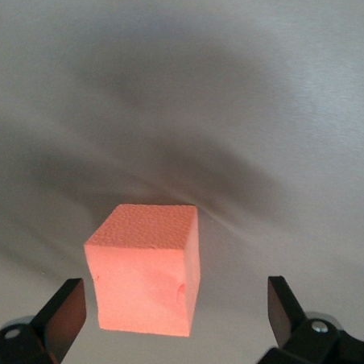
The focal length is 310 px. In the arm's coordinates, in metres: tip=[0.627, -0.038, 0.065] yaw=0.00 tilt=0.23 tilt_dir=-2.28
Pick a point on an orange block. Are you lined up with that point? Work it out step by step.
Orange block: pixel (145, 269)
Spot straight below the gripper: (177, 285)
Gap right in the picture ≈ -0.017 m
Gap up in the picture ≈ 0.008 m
Picture right, in the arm's axes = (cos(yaw), sin(yaw)) = (cos(0.00), sin(0.00)) = (1.000, 0.000)
Picture up, in the arm's axes = (-sin(yaw), cos(yaw)) = (0.000, 1.000)
Move = gap right · picture right + gap up · picture up = -0.017 · (1.000, 0.000) + 0.008 · (0.000, 1.000) = (-0.017, 0.008) m
Target = tip + move = (0.627, -0.038) + (-0.017, 0.008) = (0.610, -0.030) m
Distance to move = √((-0.017)² + 0.008²) = 0.019 m
Lined up (within 0.02 m)? 0.019 < 0.02, so yes
